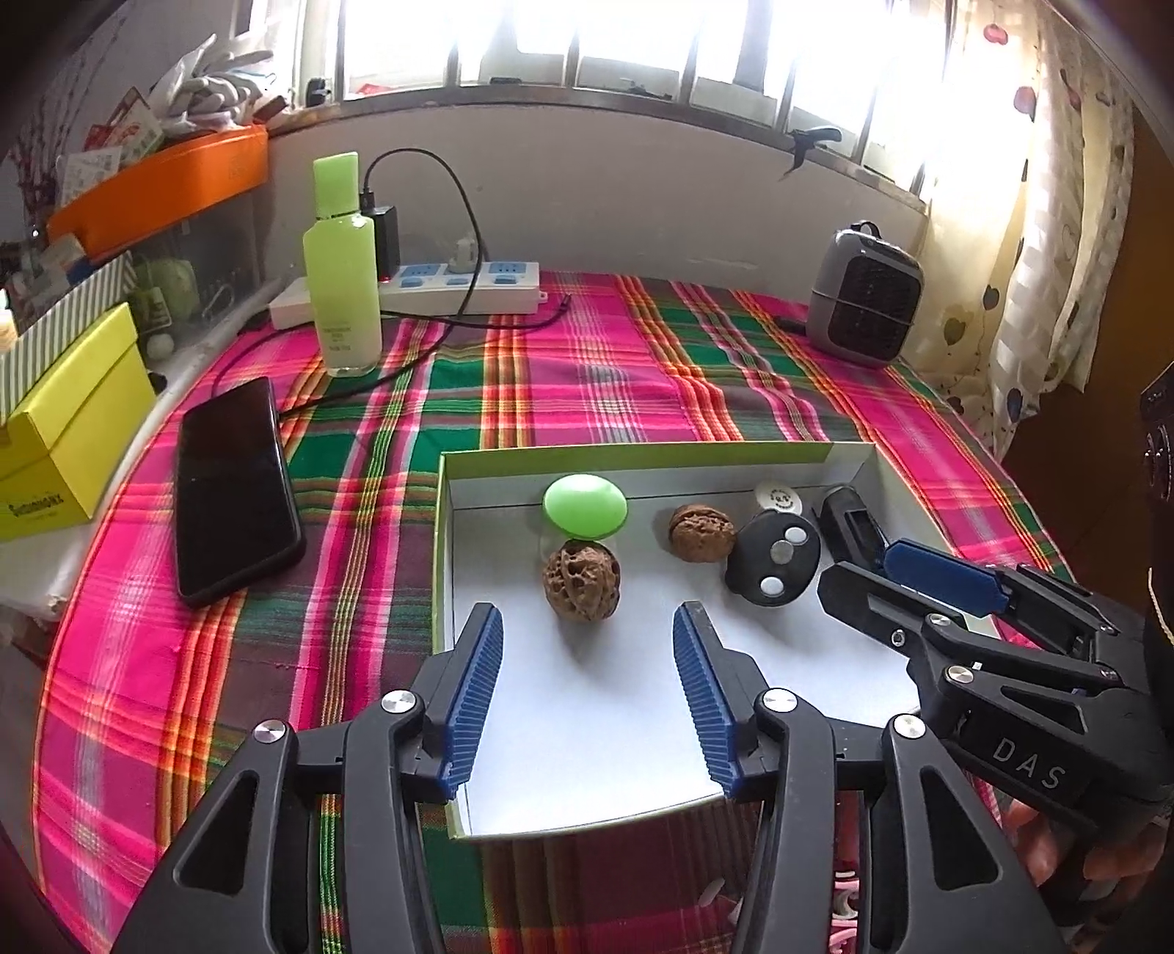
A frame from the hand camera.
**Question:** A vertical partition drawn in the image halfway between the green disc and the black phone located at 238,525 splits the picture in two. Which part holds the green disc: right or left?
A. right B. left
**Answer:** A

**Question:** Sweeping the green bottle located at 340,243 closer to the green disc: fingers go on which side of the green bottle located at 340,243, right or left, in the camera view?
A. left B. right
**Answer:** A

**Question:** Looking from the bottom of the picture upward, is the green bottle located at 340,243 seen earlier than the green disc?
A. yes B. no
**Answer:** B

